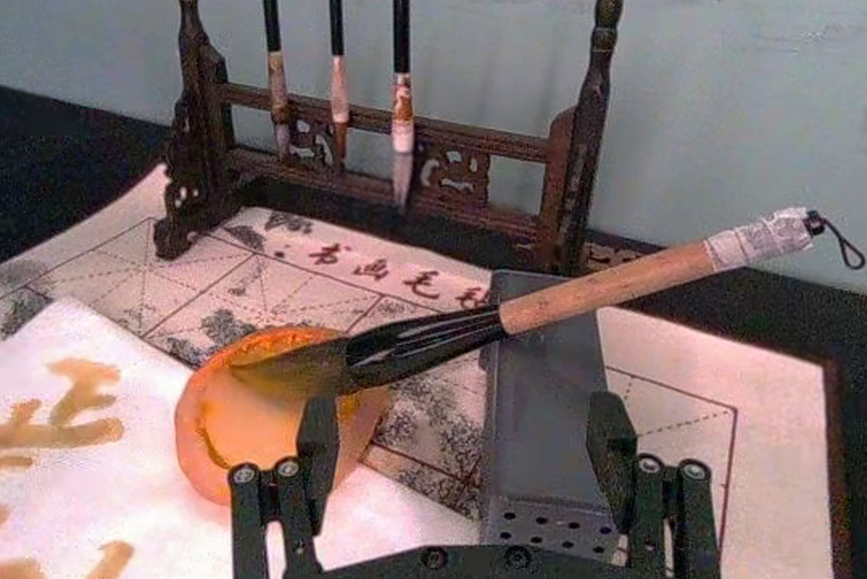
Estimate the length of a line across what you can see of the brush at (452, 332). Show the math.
Real size ~ 23.8 cm
Edge pixels: (253, 387), (819, 232)
Apparent size = sqrt((819 - 253)**2 + (387 - 232)**2) = 587 px
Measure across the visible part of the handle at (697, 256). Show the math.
Real size ~ 11.0 cm
Edge pixels: (500, 315), (806, 225)
Apparent size = sqrt((806 - 500)**2 + (315 - 225)**2) = 319 px
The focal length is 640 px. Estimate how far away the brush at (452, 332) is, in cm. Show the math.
Depth = focal length * real size / apparent size = 640 * 23.8 / 587 = 25.9 cm
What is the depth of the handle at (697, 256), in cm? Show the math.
Depth = focal length * real size / apparent size = 640 * 11.0 / 319 = 22.1 cm
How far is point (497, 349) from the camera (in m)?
0.259
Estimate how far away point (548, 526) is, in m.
0.203
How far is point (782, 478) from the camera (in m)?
0.276
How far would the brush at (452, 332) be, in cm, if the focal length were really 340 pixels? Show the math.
Depth = focal length * real size / apparent size = 340 * 23.8 / 587 = 13.8 cm
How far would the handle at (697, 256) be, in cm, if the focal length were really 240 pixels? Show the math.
Depth = focal length * real size / apparent size = 240 * 11.0 / 319 = 8.3 cm
